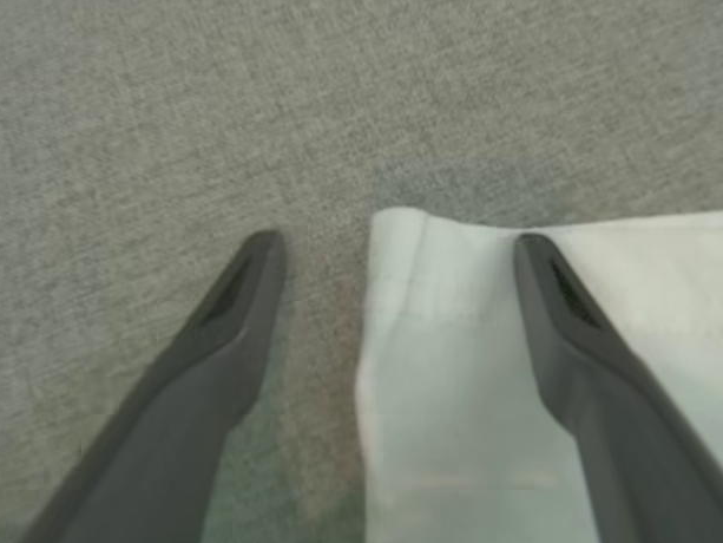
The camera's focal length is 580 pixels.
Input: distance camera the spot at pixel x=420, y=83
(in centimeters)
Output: It's 10.1 cm away.
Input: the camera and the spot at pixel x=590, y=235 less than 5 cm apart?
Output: No
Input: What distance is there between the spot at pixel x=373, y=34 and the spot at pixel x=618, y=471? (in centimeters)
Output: Best guess: 8.1 cm.
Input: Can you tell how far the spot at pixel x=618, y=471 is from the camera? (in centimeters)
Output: Around 6.7 cm.
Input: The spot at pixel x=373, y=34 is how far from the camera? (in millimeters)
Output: It's about 104 mm away.
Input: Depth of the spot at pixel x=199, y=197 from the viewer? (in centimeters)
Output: I'd estimate 10.1 cm.
